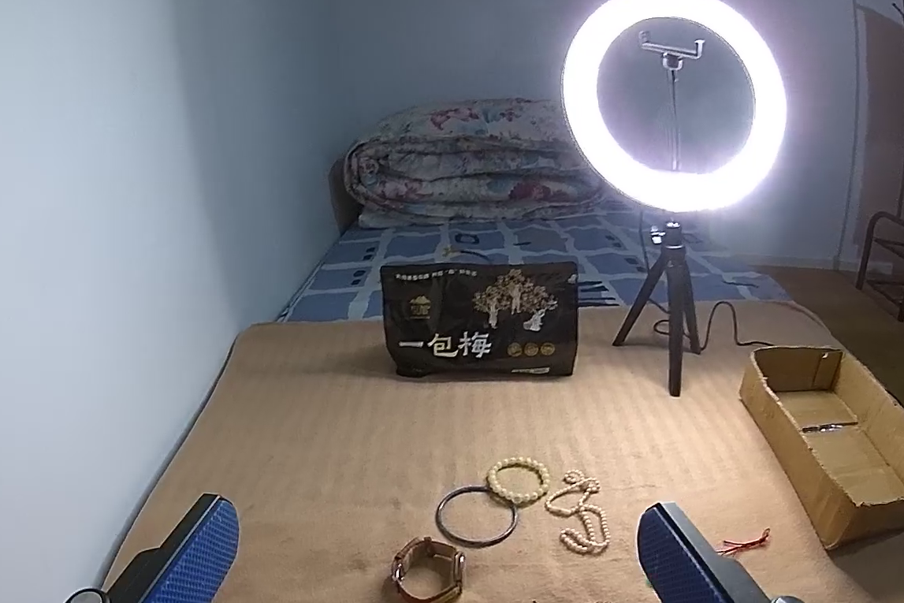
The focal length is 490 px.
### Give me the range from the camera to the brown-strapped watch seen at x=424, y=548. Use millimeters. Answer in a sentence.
The camera sees the brown-strapped watch seen at x=424, y=548 at a depth of 377 mm.

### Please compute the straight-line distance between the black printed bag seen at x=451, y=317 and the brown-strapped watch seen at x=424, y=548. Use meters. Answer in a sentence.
Measured point to point, the black printed bag seen at x=451, y=317 and the brown-strapped watch seen at x=424, y=548 are 0.294 m apart.

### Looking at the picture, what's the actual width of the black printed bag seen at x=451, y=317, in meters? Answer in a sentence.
The width of the black printed bag seen at x=451, y=317 is 0.133 m.

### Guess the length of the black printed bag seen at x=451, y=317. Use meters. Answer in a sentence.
At full length, the black printed bag seen at x=451, y=317 measures close to 0.235 m.

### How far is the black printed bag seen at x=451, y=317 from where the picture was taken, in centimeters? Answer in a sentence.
Relative to the camera, the black printed bag seen at x=451, y=317 sits at a depth of 58.4 cm.

